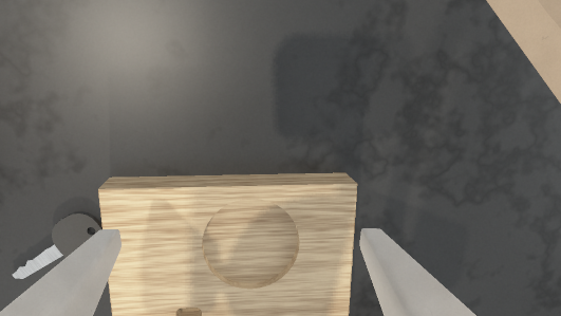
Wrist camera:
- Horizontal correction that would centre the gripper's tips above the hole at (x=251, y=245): 24 mm
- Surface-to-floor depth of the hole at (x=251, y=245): 6 mm
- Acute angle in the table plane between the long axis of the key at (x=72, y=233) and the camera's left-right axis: 29°
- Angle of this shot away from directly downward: 14°
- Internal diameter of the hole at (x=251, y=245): 44 mm
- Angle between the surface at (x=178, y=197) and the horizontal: 0°
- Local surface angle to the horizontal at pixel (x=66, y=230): 0°
